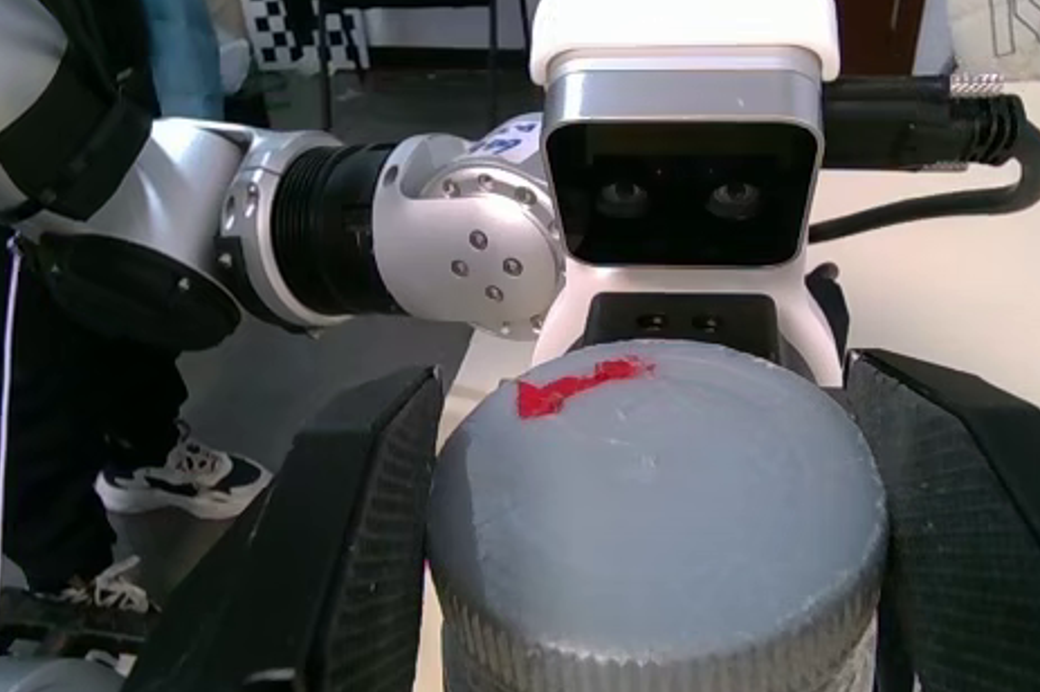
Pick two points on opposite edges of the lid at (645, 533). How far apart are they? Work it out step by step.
Physical span ≈ 4.3 cm
Edge pixels: (430, 533), (886, 533)
Apparent span = 886 - 430 = 456 px
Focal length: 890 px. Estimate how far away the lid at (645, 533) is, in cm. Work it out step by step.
Depth = focal length * physical span / apparent span = 890 * 4.3 / 456 = 8.4 cm
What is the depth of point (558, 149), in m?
0.14
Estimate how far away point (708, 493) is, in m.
0.09
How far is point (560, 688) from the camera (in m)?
0.07
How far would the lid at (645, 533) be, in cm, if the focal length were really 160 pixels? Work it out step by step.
Depth = focal length * physical span / apparent span = 160 * 4.3 / 456 = 1.5 cm
